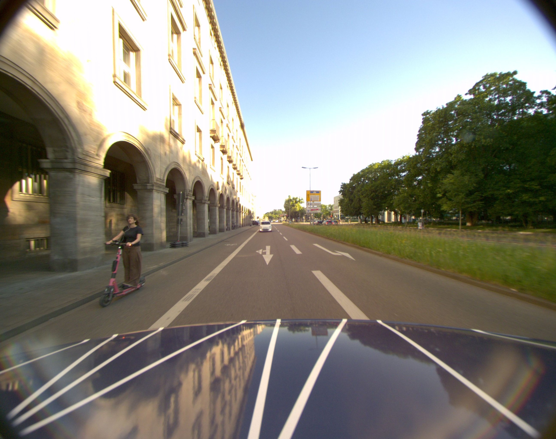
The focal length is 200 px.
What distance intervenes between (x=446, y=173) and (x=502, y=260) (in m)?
26.0

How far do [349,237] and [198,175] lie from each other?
38.6 feet

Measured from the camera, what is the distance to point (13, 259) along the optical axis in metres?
6.72

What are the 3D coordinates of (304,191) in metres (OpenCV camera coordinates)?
(3.34, -3.92, 25.52)

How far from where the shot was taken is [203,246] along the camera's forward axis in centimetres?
1204

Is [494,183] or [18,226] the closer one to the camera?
[18,226]

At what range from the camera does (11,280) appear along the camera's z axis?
508cm

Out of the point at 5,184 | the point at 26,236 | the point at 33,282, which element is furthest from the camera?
the point at 26,236

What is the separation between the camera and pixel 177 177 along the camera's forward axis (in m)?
12.1

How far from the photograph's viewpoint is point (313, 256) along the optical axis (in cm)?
875

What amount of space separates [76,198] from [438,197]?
35503 millimetres

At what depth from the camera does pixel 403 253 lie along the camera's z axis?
7.11 meters

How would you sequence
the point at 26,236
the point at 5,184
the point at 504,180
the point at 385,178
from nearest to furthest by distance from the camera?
the point at 5,184 < the point at 26,236 < the point at 504,180 < the point at 385,178

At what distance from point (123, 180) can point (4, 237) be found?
5.99 m

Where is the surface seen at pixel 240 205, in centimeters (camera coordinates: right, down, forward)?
(-747, -305, 3766)

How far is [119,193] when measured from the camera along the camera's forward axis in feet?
37.6

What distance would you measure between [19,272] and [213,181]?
1429cm

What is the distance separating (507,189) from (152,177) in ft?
125

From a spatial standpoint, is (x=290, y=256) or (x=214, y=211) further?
(x=214, y=211)

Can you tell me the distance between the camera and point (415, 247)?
7.22m

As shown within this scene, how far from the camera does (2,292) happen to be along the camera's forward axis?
4310mm

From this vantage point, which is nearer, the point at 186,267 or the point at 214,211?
the point at 186,267

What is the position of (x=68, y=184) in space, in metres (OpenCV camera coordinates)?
(-5.75, -1.02, 5.33)
